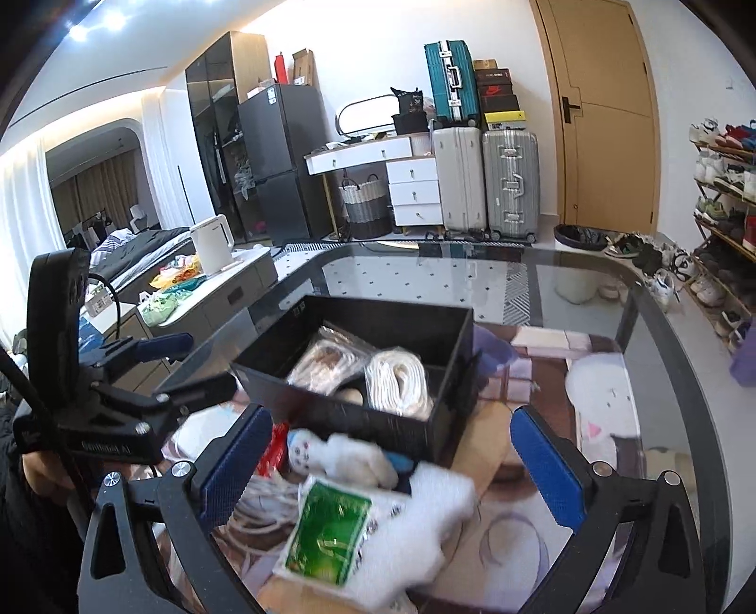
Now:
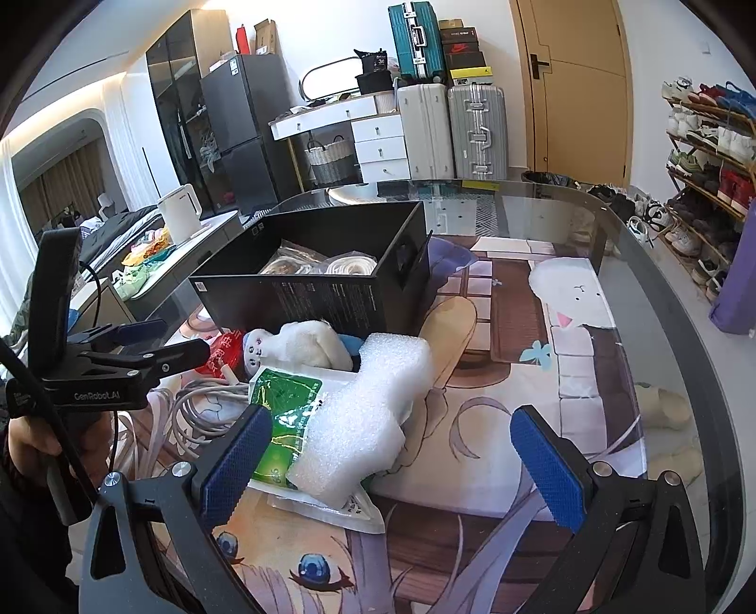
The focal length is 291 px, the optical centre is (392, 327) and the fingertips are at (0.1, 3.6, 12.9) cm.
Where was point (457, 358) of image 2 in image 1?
[493, 473]
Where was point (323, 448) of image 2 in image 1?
[375, 570]
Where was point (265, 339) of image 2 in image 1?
[312, 444]
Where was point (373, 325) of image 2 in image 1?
[422, 454]
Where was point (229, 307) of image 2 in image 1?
[271, 394]
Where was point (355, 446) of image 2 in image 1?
[403, 571]
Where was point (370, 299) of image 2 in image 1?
[423, 434]
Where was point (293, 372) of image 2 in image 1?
[343, 487]
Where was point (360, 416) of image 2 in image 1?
[409, 547]
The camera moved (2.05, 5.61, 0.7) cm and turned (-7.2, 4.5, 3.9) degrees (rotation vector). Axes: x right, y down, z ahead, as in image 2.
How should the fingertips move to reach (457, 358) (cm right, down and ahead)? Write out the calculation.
In image 1: (493, 473)
Lens distortion: too large to triangulate
Estimated depth ≈ 19.5 cm
Right of the camera = (x − centre x) × depth / focal length = (457 − 392) × 19.5 / 291 = 4.4 cm
Down from the camera = (y − centre y) × depth / focal length = (358 − 327) × 19.5 / 291 = 2.1 cm
From the fingertips = (right, down, depth) − fingertips = (4.4, 2.1, 19.5) − (0.1, 3.6, 12.9) = (4.3, -1.5, 6.6) cm
Would closing now pinch that exact spot? no
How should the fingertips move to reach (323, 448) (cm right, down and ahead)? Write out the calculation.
In image 1: (375, 570)
Lens distortion: too large to triangulate
Estimated depth ≈ 11.3 cm
Right of the camera ≈ -2.9 cm
Down from the camera ≈ 5.2 cm
From the fingertips = (right, down, depth) − fingertips = (-2.9, 5.2, 11.3) − (0.1, 3.6, 12.9) = (-3.0, 1.6, -1.6) cm
Would closing now pinch that exact spot? maybe
